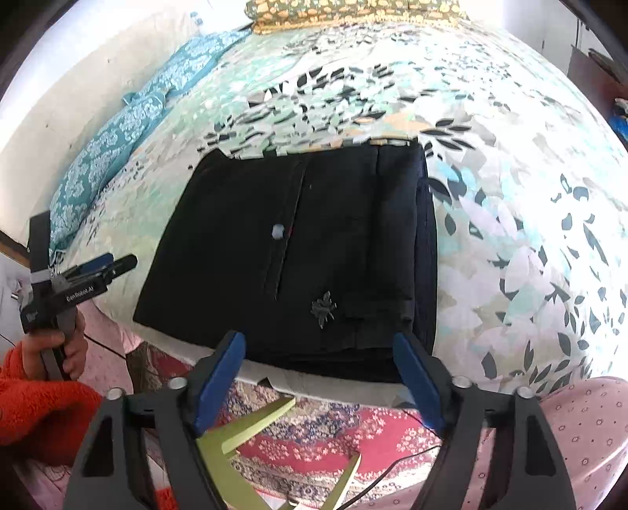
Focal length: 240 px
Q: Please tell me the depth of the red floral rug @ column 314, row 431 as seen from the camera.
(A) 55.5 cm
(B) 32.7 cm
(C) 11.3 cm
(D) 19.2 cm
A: A
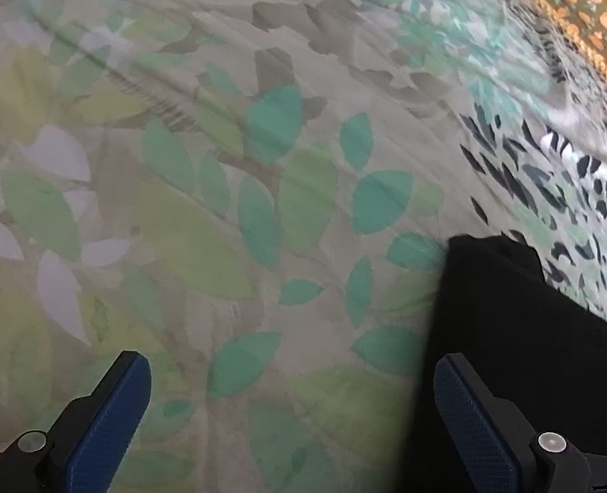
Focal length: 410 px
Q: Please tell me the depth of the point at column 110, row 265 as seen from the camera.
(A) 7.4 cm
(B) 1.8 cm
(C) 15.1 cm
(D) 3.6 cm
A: C
